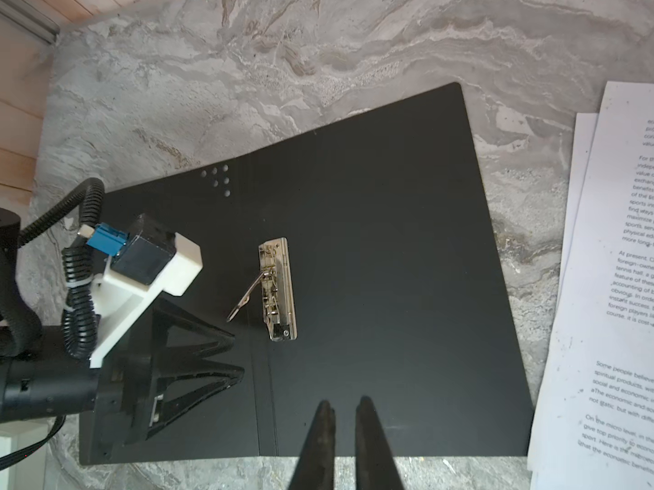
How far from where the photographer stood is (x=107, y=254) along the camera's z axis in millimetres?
203

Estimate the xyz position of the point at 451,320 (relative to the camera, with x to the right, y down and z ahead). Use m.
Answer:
(0.110, 0.063, 0.264)

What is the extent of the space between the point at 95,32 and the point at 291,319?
21.29 inches

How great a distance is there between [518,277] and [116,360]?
1.006 ft

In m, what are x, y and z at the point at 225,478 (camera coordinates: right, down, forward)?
(-0.106, 0.230, 0.328)

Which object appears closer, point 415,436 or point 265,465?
point 415,436

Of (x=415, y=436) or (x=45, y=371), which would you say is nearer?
(x=45, y=371)

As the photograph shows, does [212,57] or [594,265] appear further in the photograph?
[212,57]

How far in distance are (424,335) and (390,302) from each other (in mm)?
40

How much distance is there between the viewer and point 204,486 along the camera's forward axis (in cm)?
33.6

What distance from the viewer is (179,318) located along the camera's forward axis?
0.883 ft

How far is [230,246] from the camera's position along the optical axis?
357 millimetres

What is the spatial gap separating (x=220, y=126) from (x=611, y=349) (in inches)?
17.27

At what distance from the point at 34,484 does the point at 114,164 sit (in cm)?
40.7

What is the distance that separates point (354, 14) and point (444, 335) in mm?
330

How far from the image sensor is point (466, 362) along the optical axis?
25.7 centimetres

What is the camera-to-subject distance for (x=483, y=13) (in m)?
0.285

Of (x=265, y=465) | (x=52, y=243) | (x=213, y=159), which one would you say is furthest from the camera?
(x=52, y=243)

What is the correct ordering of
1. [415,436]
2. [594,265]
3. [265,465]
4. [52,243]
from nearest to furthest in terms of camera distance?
[594,265] < [415,436] < [265,465] < [52,243]

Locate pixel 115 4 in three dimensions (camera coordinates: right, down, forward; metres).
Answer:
(-0.340, -0.367, 0.509)

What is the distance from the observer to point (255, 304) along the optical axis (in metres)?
0.336

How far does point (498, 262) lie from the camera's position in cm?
25.6

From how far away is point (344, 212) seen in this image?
311 mm
